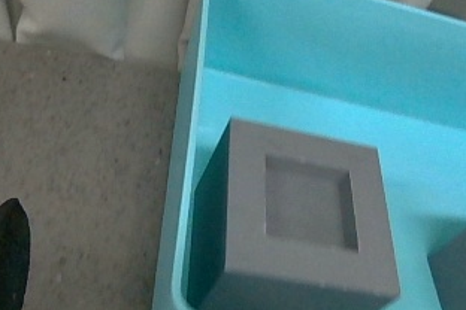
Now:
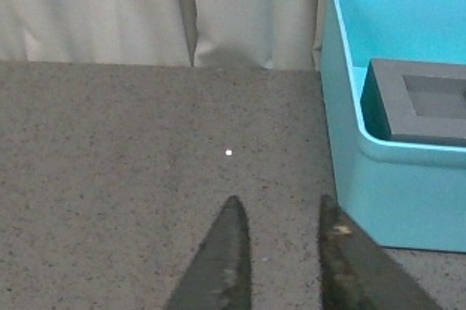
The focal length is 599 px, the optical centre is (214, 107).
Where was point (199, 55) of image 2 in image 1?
[22, 31]
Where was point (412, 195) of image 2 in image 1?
out of view
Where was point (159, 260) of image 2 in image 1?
out of view
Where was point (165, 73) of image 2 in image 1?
out of view
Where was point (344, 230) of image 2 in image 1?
on the gripper
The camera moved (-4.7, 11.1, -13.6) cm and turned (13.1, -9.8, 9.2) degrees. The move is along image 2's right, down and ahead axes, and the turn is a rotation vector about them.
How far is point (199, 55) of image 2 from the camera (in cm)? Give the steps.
In image 1: (22, 31)
Lens distortion: small
With the camera's turn undone = (22, 31) rotated by (-13.1, 9.8, -9.2) degrees = (131, 191)
Shift in y = 191 - 55 = 136 px
Pixels from centre = 191 - 107 = 84 px
Depth = (focal length * move down - pixels from centre * move ahead) / shift = (599 * 11.1 - 84 * (-13.6)) / 136 = (6648.9 - (-1142.4)) / 136 = 7791.3 / 136 = 57.3 cm
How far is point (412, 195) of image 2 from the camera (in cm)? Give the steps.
In image 1: out of view, so can't triangulate
Estimated depth ~ 37.1 cm
